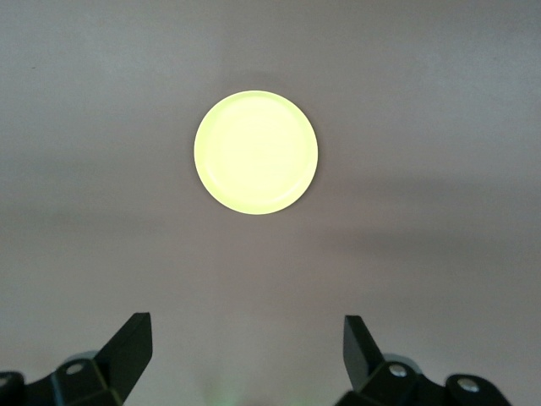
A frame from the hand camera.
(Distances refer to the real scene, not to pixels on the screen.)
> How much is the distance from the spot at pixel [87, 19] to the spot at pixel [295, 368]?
67.2 centimetres
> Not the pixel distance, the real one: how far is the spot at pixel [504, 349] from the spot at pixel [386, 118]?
48.1 centimetres
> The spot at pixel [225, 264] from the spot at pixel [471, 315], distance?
44.5 centimetres
